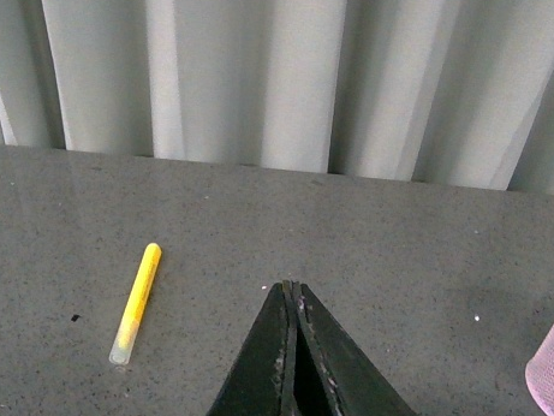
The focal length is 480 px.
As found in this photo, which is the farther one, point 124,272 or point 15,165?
point 15,165

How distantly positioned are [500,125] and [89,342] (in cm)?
51.6

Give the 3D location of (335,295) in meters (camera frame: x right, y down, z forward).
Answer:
(0.053, 0.080, 0.448)

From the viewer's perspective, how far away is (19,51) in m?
0.57

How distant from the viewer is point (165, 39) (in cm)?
53.6

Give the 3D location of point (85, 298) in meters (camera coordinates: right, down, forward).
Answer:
(-0.168, 0.080, 0.410)

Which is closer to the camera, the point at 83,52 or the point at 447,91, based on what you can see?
the point at 83,52

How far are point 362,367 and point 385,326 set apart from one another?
366 mm

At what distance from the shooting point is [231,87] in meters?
0.59

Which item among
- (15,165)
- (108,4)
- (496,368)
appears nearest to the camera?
(496,368)

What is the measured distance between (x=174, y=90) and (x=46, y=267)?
10.00 inches

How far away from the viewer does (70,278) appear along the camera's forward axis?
427 mm

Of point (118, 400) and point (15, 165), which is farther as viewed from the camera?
point (15, 165)

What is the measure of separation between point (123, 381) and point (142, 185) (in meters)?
0.28

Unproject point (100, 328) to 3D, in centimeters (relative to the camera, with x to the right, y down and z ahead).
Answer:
(-14.5, 9.9, 38.4)

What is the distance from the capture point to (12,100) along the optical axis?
1.935ft

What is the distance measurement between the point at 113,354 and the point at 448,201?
44.0 centimetres

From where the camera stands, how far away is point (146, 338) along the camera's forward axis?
0.38 meters

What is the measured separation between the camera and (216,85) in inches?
22.76

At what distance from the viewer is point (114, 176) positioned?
0.58 metres

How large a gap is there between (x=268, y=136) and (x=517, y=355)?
366 mm

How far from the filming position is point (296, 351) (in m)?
0.08

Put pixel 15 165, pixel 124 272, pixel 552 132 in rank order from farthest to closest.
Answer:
pixel 552 132
pixel 15 165
pixel 124 272
